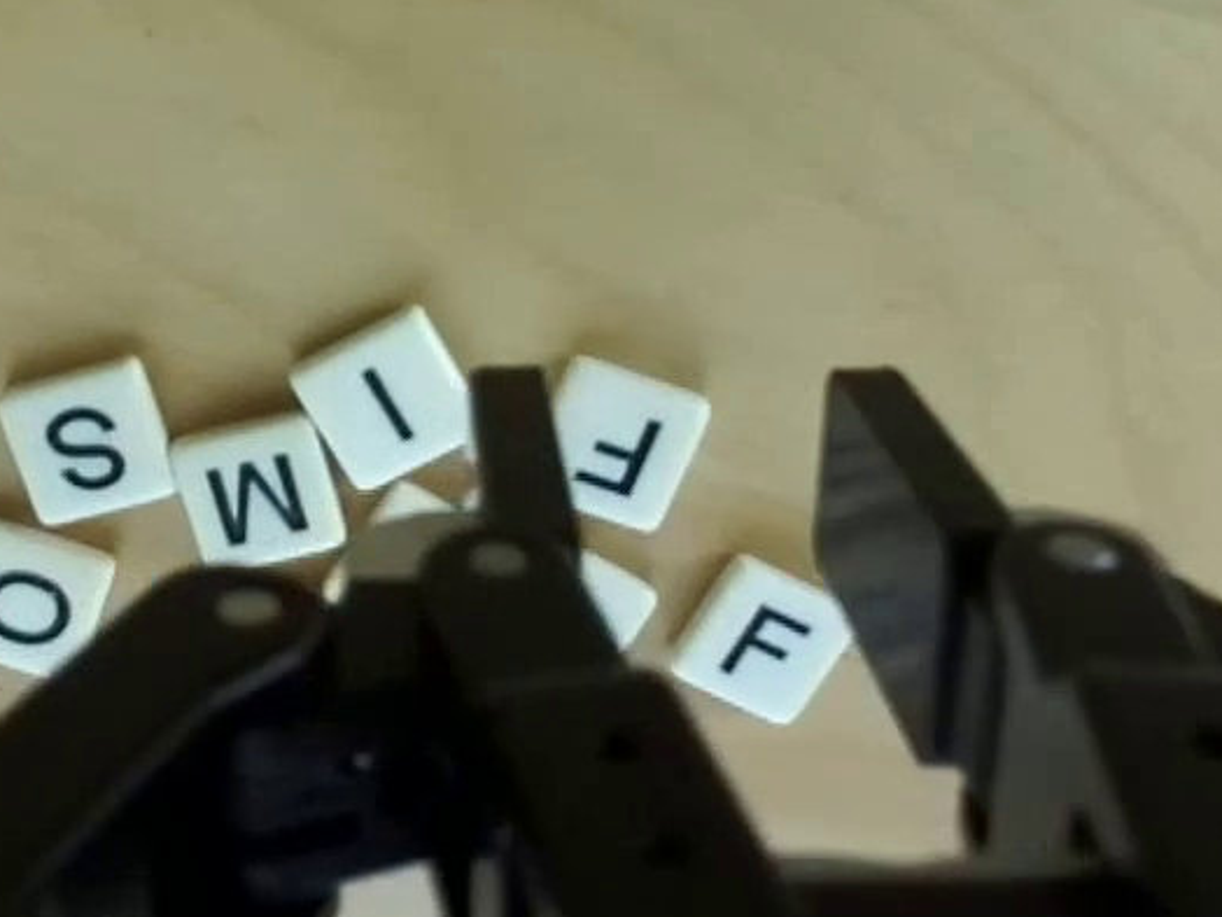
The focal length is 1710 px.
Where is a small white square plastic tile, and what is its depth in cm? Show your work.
Position in the image: (628, 421)
Edge pixels: (594, 516), (642, 377)
Apparent span = sqrt((642 - 594)^2 + (516 - 377)^2) = 147 px
True span ≈ 1.9 cm
Distance = focal length * true span / apparent span = 1710 * 1.9 / 147 = 22.1 cm
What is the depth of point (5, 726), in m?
0.107
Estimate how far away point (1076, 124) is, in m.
0.204
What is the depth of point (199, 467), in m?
0.215
